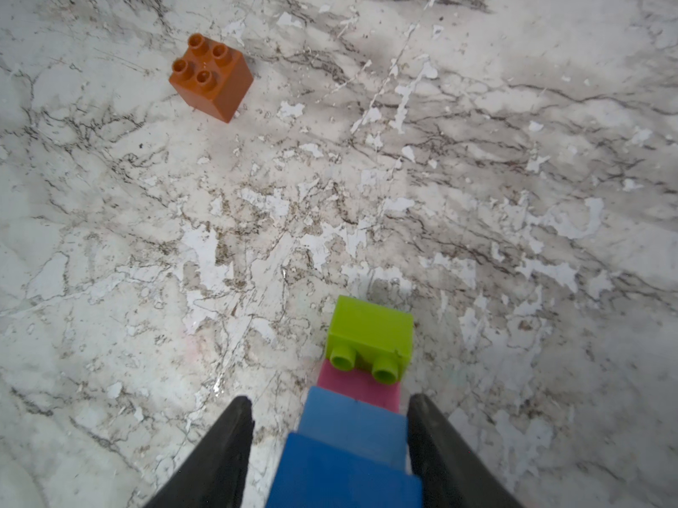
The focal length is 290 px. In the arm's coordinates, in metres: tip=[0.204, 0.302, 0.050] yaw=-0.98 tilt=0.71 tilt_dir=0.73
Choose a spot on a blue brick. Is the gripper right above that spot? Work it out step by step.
Blue brick: at (341, 422)
Spot straight below the gripper: (324, 415)
Error right in the picture ≈ 0.006 m
Error up in the picture ≈ 0.001 m
Picture right, in the arm's axes = (cos(yaw), sin(yaw)) = (cos(-0.98), sin(-0.98)) = (0.557, -0.830)
Picture up, in the arm's axes = (-sin(yaw), cos(yaw)) = (0.830, 0.557)
Move = error right × picture right + error up × picture up = 0.006 × (0.557, -0.830) + 0.001 × (0.830, 0.557) = (0.004, -0.004) m
New position = tip + move = (0.204, 0.302) + (0.004, -0.004) = (0.208, 0.298) m
Distance to move = √(0.004² + (-0.004)²) = 0.006 m
Lined up (within 0.02 m)? 0.006 < 0.02, so yes
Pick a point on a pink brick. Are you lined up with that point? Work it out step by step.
Pink brick: at (355, 383)
Spot straight below the gripper: (324, 415)
Error right in the picture ≈ 0.011 m
Error up in the picture ≈ 0.007 m
Picture right, in the arm's axes = (cos(yaw), sin(yaw)) = (cos(-0.98), sin(-0.98)) = (0.557, -0.830)
Picture up, in the arm's axes = (-sin(yaw), cos(yaw)) = (0.830, 0.557)
Move = error right × picture right + error up × picture up = 0.011 × (0.557, -0.830) + 0.007 × (0.830, 0.557) = (0.012, -0.005) m
New position = tip + move = (0.204, 0.302) + (0.012, -0.005) = (0.216, 0.297) m
Distance to move = √(0.012² + (-0.005)²) = 0.013 m
Lined up (within 0.02 m)? 0.013 < 0.02, so yes
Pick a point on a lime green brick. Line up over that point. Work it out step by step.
Lime green brick: at (369, 341)
Spot straight below the gripper: (324, 415)
Error right in the picture ≈ 0.016 m
Error up in the picture ≈ 0.023 m
Picture right, in the arm's axes = (cos(yaw), sin(yaw)) = (cos(-0.98), sin(-0.98)) = (0.557, -0.830)
Picture up, in the arm's axes = (-sin(yaw), cos(yaw)) = (0.830, 0.557)
Move = error right × picture right + error up × picture up = 0.016 × (0.557, -0.830) + 0.023 × (0.830, 0.557) = (0.028, 0.000) m
New position = tip + move = (0.204, 0.302) + (0.028, 0.000) = (0.232, 0.302) m
Distance to move = √(0.028² + 0.000²) = 0.028 m
Lined up to begin with (within 0.02 m)? 0.028 ≥ 0.02, so no
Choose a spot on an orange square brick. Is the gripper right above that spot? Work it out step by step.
Orange square brick: at (211, 78)
Spot straight below the gripper: (324, 415)
Error right in the picture ≈ -0.063 m
Error up in the picture ≈ 0.146 m
Picture right, in the arm's axes = (cos(yaw), sin(yaw)) = (cos(-0.98), sin(-0.98)) = (0.557, -0.830)
Picture up, in the arm's axes = (-sin(yaw), cos(yaw)) = (0.830, 0.557)
Move = error right × picture right + error up × picture up = -0.063 × (0.557, -0.830) + 0.146 × (0.830, 0.557) = (0.086, 0.134) m
New position = tip + move = (0.204, 0.302) + (0.086, 0.134) = (0.290, 0.436) m
Distance to move = √(0.086² + 0.134²) = 0.159 m
Lined up (within 0.02 m)? 0.159 ≥ 0.02, so no
